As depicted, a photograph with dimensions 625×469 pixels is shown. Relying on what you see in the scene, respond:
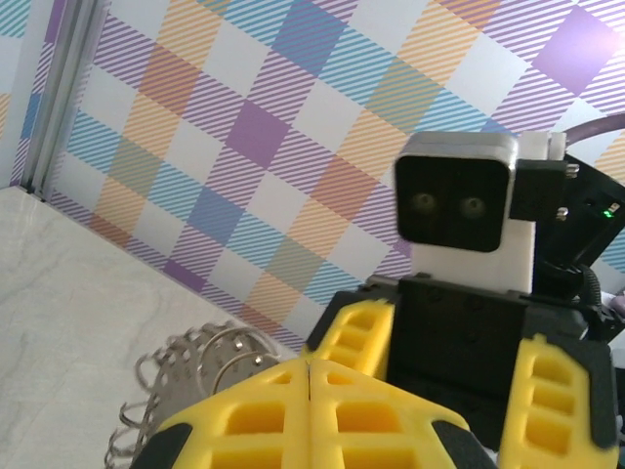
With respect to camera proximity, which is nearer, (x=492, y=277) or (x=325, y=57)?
(x=492, y=277)

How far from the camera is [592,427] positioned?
0.102 m

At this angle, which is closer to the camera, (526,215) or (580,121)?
(526,215)

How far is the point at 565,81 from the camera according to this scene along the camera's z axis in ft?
1.866

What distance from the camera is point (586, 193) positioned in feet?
0.630

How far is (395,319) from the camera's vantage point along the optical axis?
0.160 m

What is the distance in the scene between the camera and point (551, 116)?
0.587 m

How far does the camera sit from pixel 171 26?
62.6 cm

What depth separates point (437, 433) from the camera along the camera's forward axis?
0.060 meters

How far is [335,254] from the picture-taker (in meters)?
0.717

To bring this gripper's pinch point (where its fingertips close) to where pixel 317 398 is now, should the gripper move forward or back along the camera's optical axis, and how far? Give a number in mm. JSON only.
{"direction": "back", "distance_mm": 21}

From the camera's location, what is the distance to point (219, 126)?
0.669m

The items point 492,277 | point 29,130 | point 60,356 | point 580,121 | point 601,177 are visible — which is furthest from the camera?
point 29,130

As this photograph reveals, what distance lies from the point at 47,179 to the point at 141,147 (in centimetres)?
21.0

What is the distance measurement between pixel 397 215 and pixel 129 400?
18.10 inches

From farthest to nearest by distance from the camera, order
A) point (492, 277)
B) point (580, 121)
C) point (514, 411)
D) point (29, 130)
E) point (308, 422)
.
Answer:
point (29, 130), point (580, 121), point (492, 277), point (514, 411), point (308, 422)

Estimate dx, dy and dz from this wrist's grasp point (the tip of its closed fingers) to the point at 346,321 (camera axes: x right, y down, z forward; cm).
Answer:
(1.4, -0.2, 5.7)

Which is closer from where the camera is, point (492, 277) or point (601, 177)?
point (492, 277)

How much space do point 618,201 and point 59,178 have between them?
33.92 inches

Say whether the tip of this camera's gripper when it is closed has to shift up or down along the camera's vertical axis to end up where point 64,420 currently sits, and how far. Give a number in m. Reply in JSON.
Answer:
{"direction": "down", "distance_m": 0.169}

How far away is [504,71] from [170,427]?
0.667 metres

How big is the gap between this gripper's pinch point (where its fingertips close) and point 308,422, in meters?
0.029

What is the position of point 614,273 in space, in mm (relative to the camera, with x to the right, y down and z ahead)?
(531, 64, 654)

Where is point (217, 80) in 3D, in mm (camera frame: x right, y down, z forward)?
(-151, -262, 644)

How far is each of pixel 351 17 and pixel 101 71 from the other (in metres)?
0.440

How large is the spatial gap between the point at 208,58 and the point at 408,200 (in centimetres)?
59.1

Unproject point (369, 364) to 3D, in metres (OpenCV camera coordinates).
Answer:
(0.021, 0.044, 0.131)
